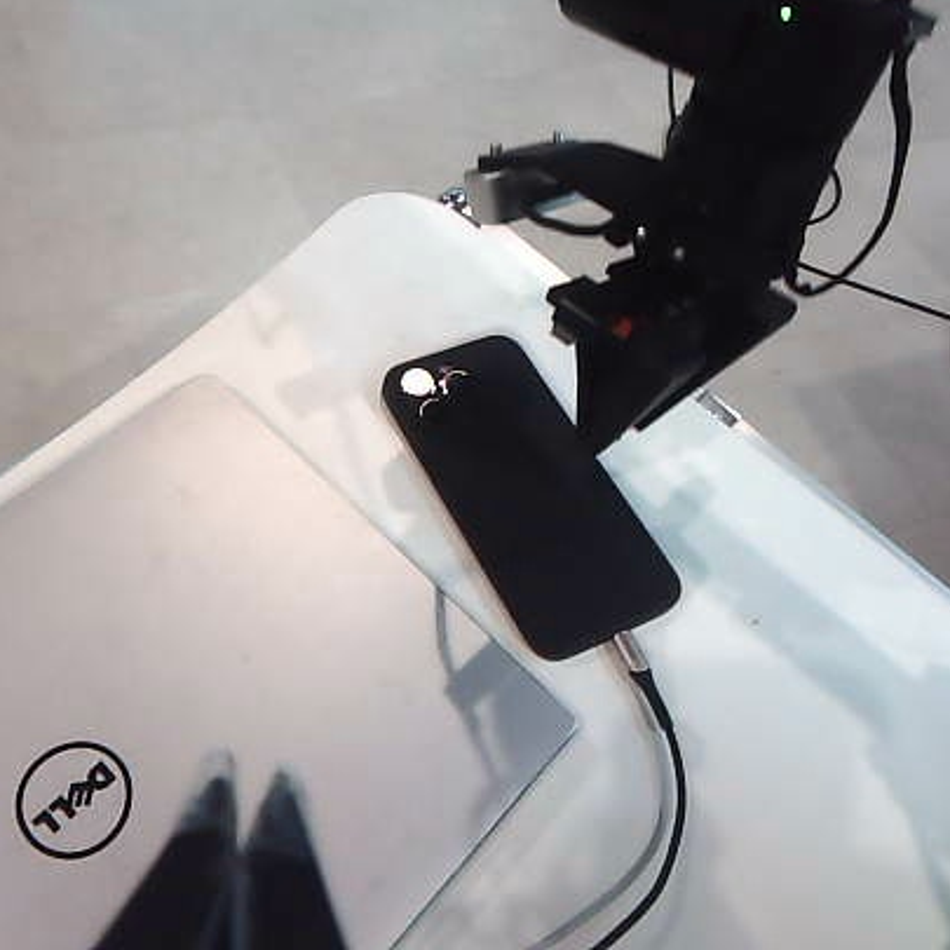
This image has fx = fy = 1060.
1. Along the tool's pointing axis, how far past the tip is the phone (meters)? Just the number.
0.351
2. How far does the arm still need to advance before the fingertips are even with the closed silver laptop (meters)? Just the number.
0.231
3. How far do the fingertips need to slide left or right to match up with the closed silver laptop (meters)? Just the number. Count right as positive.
-0.096
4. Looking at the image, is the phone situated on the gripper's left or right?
right
